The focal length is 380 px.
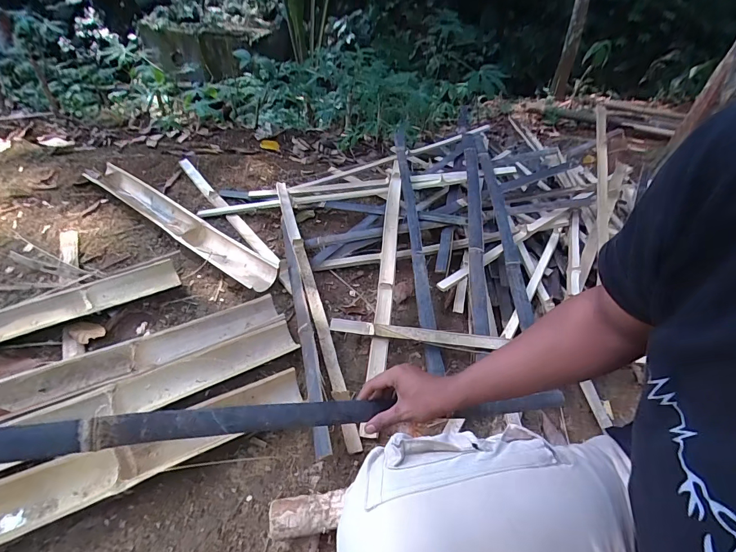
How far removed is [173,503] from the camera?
25.39 inches

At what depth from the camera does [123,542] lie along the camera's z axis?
60.1 cm

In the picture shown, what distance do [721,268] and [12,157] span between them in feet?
6.800

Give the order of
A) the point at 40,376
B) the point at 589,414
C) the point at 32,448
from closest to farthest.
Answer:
the point at 32,448, the point at 40,376, the point at 589,414

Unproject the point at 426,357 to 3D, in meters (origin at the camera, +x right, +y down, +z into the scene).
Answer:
(0.135, 0.190, 0.878)

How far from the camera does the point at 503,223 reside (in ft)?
3.649

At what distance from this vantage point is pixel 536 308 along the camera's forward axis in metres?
1.027

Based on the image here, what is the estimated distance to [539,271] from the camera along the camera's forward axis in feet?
3.415

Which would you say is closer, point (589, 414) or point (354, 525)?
point (354, 525)

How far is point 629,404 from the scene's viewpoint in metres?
0.846

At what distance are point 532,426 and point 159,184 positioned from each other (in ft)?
4.566

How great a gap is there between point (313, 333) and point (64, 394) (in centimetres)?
49.8

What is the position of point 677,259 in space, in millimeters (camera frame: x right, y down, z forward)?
(191, -10, 232)

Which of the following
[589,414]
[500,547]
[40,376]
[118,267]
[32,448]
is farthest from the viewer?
[118,267]

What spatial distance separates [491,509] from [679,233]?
250mm

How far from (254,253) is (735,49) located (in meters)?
1.752

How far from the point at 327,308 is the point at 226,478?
441mm

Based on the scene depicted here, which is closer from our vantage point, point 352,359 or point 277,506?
point 277,506

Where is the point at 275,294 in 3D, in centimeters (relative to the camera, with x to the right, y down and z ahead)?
(-24.9, 4.9, 101.5)

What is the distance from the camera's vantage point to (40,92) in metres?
2.009

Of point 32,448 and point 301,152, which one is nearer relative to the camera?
point 32,448

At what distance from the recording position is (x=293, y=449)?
2.368 ft

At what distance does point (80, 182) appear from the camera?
1337 millimetres
